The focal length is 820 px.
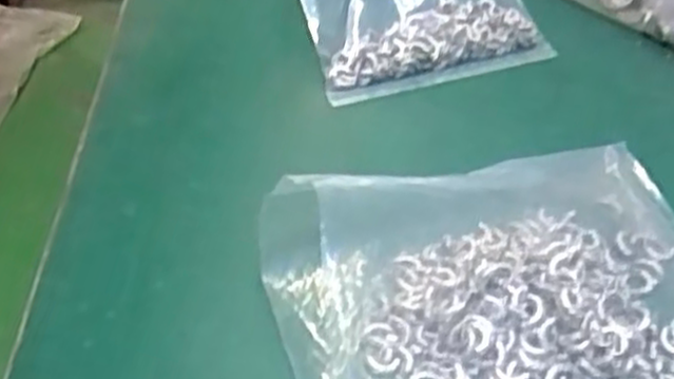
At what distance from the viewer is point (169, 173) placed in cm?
39.7

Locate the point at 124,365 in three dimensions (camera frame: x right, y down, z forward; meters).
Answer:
(-0.083, 0.069, 0.325)

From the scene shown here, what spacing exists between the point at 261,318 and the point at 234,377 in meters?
0.029

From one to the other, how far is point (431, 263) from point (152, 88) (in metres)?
0.191

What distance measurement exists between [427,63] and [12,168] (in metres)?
1.178

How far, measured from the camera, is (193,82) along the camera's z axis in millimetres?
455

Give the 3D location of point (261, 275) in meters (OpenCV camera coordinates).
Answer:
(-0.033, 0.037, 0.353)

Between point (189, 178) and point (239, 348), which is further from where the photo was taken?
point (189, 178)

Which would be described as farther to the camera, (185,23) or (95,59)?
(95,59)

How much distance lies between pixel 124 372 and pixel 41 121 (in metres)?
1.318

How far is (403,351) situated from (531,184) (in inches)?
4.21

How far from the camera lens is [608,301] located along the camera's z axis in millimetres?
336

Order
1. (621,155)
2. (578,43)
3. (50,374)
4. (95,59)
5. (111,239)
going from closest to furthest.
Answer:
(50,374), (111,239), (621,155), (578,43), (95,59)

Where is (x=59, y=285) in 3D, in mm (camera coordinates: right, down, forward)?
(-117, 40, 349)

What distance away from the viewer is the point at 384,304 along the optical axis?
0.344 metres

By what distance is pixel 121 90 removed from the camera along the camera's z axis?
0.447 m

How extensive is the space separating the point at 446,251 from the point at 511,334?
0.177 ft

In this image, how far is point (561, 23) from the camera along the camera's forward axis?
520 millimetres

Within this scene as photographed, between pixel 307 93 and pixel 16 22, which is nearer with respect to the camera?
pixel 307 93

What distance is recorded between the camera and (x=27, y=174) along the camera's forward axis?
145.9 centimetres

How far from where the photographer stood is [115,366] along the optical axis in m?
0.323

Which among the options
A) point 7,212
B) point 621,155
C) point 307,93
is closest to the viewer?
point 621,155

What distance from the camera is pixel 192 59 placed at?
47.2cm
